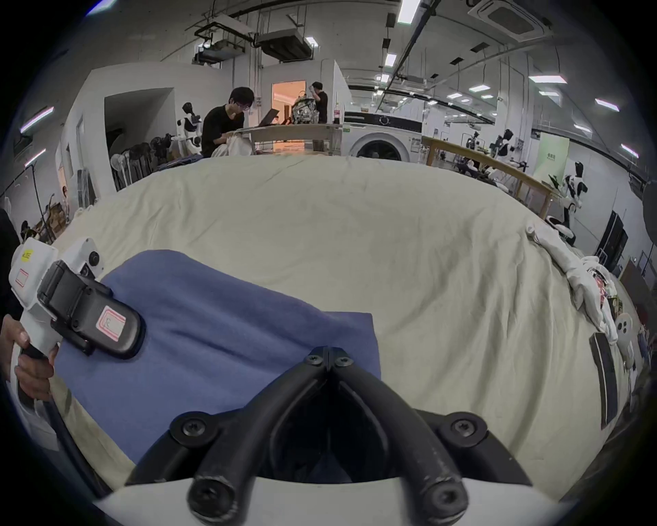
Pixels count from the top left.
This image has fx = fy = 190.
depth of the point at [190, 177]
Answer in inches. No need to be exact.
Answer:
Approx. 20in
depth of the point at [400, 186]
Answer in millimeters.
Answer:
Approx. 434mm
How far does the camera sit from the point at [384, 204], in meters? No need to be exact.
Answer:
Approx. 0.34m
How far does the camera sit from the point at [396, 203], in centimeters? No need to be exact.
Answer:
Approx. 34cm
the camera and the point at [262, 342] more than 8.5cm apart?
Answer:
Yes
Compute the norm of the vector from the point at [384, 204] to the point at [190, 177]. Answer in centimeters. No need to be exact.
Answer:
Approx. 64cm
